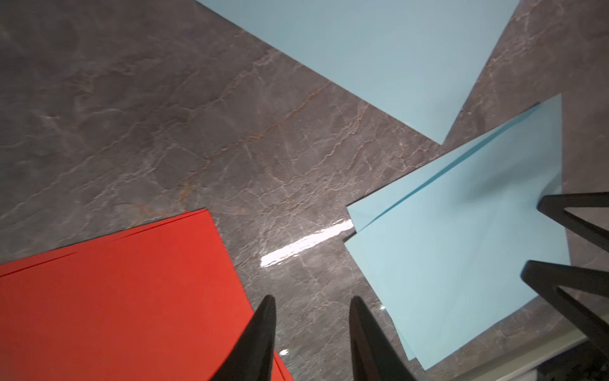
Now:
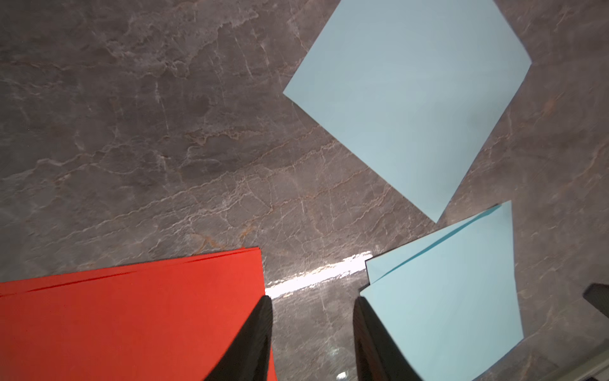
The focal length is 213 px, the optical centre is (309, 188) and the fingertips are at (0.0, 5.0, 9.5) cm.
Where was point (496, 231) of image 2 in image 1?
[534, 143]
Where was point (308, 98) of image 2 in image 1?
out of view
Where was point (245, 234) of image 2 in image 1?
[185, 196]
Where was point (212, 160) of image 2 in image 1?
[112, 110]
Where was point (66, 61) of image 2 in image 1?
out of view
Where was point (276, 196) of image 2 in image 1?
[209, 144]
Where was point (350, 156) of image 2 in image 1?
[299, 69]
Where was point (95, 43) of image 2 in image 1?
out of view
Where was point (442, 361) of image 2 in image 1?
[455, 312]
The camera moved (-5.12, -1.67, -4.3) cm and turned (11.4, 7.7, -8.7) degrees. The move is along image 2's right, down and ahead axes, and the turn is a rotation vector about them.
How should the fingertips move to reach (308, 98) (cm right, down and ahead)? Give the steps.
Match in image 1: out of view, so can't triangulate
Depth by eye ≈ 16.7 cm
Right of the camera ≈ -0.1 cm
Down from the camera ≈ -6.6 cm
Offset = (right, down, depth) - fingertips = (-0.1, -6.6, 16.7) - (0.0, 5.0, 9.5) = (-0.1, -11.6, 7.2) cm
Between the fingers? no
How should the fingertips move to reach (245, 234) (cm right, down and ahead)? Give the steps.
Match in image 1: (185, 196)
Lens distortion: small
Without the rotation = (185, 196) rotated by (-11.4, -7.7, 8.7) degrees = (137, 218)
Parallax in x = 137 - 245 = -108 px
Pixels from centre = 137 - 309 = -172 px
Depth = (focal length × move right - pixels from centre × move ahead) / parallax = (213 × (-5.12) - (-172) × (-4.3)) / (-108) = (-1090.56 - 739.6) / (-108) = -1830.16 / (-108) = 16.9 cm
Right of the camera ≈ -5.1 cm
Down from the camera ≈ 3.4 cm
Offset = (right, down, depth) - fingertips = (-5.1, 3.4, 16.9) - (0.0, 5.0, 9.5) = (-5.1, -1.6, 7.4) cm
Between the fingers? no
